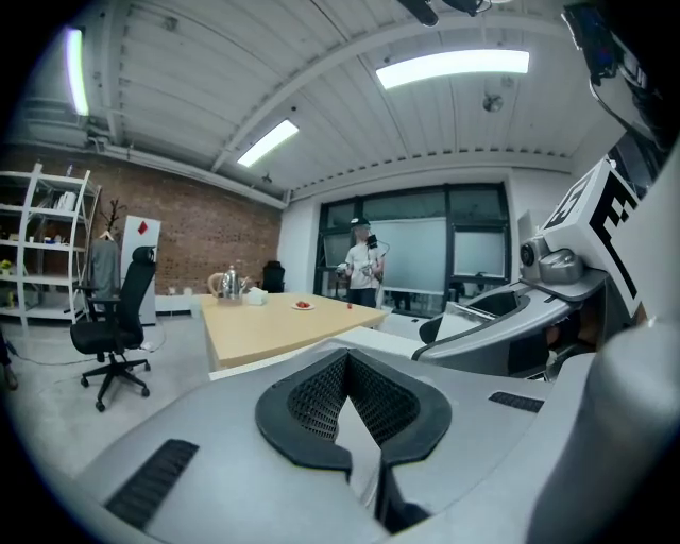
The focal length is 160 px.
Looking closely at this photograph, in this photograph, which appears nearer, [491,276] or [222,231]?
[491,276]

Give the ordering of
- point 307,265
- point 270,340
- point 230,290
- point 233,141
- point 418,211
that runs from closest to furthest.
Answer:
point 270,340 < point 230,290 < point 233,141 < point 418,211 < point 307,265

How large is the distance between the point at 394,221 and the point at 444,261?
1.070 metres

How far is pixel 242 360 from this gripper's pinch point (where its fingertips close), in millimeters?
412

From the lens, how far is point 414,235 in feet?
8.097

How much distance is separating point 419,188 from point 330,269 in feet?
7.427

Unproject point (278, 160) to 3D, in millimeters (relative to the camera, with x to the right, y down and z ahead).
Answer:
(-1124, -1905, 2387)

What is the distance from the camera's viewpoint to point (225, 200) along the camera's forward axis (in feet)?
8.685

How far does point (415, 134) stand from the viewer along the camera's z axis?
63.23 inches

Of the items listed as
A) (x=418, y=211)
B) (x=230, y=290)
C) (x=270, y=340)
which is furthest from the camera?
(x=418, y=211)

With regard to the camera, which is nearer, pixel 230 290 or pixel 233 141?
pixel 230 290

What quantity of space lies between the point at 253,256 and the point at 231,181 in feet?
5.263

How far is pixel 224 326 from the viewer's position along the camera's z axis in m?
0.518

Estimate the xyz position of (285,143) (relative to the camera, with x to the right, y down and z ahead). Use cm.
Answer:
(-86.8, -188.9, 197.0)

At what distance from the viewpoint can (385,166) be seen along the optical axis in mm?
2330

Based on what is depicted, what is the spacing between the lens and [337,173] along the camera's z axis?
2763 millimetres

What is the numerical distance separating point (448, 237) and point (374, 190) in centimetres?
153.2

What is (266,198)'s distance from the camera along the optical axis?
3.098 m

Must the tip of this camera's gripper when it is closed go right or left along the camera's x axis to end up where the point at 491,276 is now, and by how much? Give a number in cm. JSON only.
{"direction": "right", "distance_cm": 210.9}

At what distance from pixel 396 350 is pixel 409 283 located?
2.189m

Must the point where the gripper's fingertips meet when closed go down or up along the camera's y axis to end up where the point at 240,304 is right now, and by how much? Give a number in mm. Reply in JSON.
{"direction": "down", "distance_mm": 158}

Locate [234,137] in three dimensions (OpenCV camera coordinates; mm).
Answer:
(-1458, -1773, 1537)

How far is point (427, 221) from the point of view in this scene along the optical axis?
2.360 metres

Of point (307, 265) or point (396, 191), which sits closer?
point (396, 191)

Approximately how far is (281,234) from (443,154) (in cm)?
364.8

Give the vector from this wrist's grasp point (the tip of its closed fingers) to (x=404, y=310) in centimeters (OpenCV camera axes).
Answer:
(99.7, 62.5, 240.2)

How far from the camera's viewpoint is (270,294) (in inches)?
51.87
